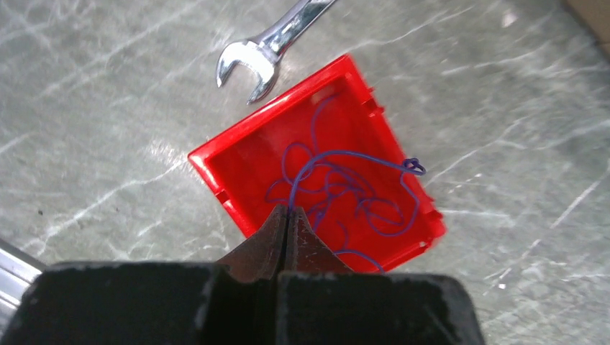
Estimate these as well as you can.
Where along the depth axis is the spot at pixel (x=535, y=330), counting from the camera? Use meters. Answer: roughly 0.339 m
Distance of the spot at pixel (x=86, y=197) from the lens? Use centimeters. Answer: roughly 27.8 cm
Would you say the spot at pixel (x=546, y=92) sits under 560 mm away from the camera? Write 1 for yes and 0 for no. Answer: 1
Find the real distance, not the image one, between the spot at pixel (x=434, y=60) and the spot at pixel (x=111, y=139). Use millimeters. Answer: roughly 287 mm
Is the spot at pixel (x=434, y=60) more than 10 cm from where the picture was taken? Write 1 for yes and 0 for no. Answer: 1
